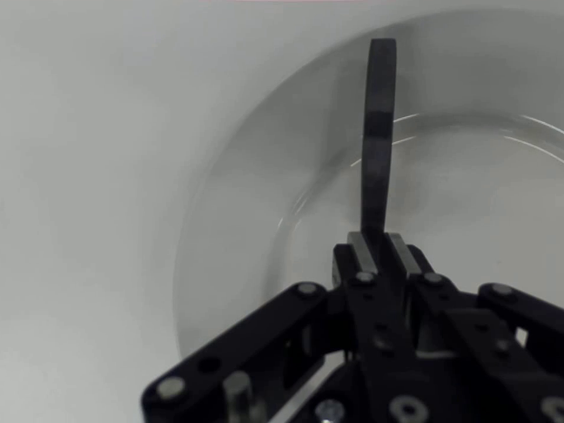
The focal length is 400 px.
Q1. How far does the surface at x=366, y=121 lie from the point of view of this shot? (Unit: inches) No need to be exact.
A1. Depth: 6 inches.

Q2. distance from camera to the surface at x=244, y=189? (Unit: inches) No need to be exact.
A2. 7 inches or so.

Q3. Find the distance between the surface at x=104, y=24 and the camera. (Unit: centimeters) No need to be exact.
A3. It's about 20 centimeters away.

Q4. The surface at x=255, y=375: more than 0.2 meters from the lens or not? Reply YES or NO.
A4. NO.

